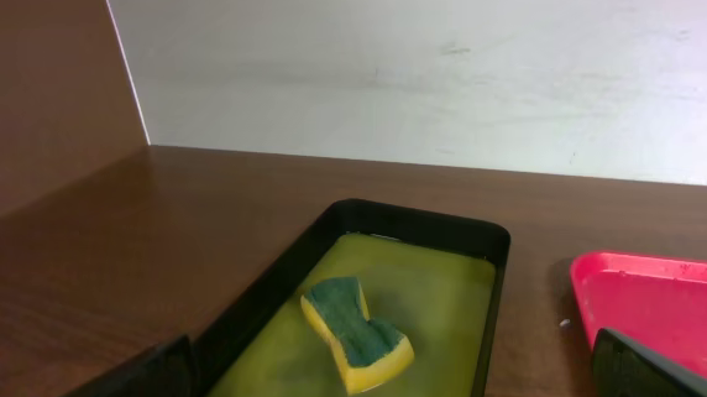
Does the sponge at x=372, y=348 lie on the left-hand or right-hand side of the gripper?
Left.
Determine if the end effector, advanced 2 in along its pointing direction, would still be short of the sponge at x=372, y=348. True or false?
True.
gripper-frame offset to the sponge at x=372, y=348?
0.6 in left, 5.5 in down and 5.5 in forward.
